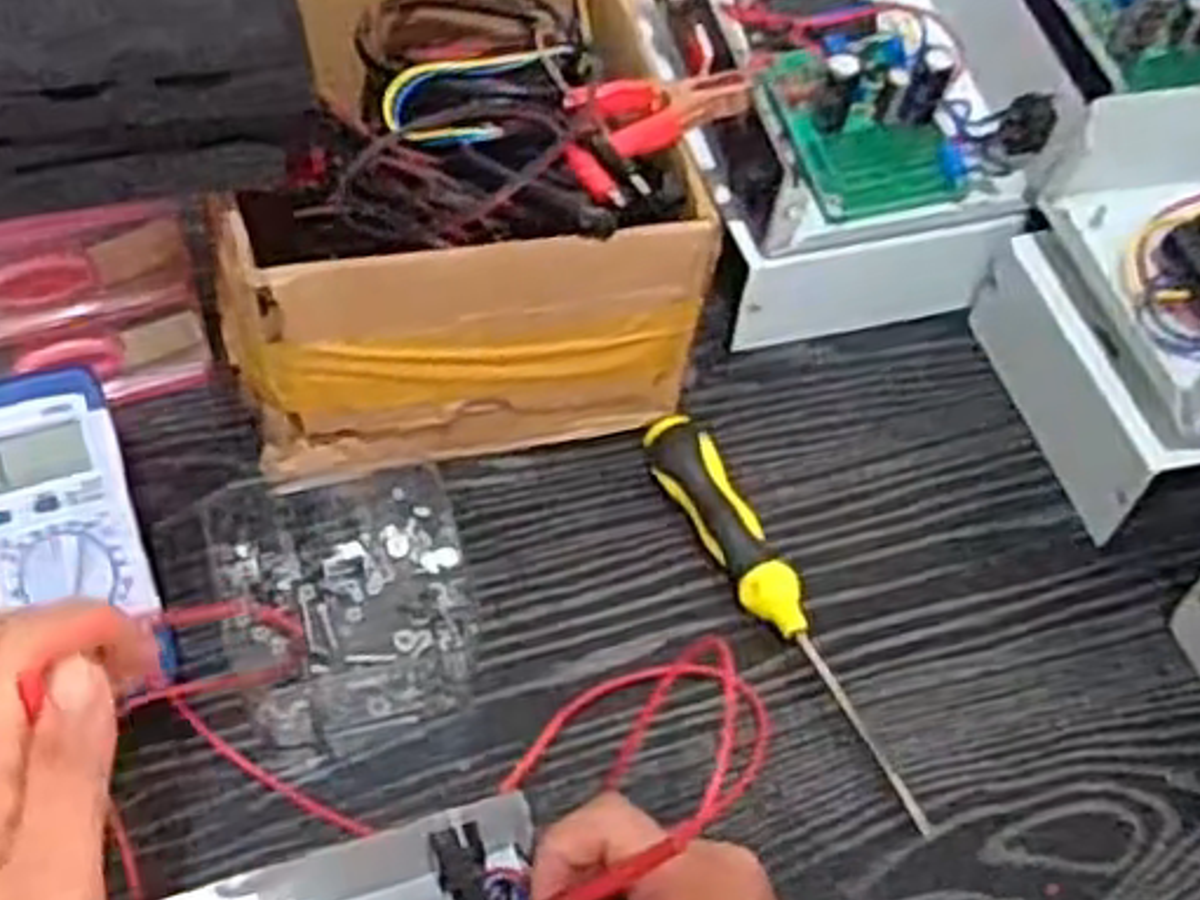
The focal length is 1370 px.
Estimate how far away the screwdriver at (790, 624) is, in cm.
59.0
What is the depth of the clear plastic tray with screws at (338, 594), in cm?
60.0
